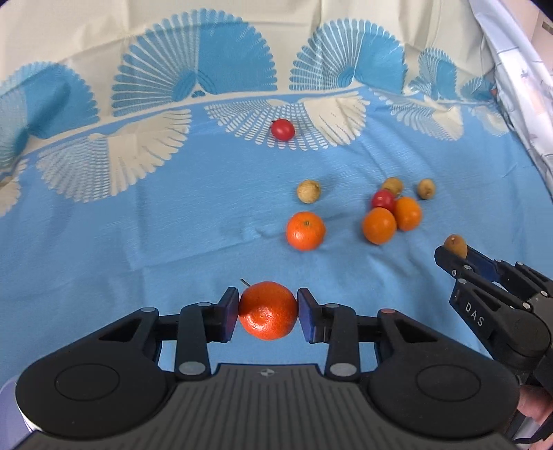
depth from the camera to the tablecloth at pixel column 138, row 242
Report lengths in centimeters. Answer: about 24.1cm
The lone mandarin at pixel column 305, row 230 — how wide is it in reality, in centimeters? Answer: about 3.6cm
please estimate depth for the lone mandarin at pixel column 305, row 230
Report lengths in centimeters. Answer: about 23.3cm
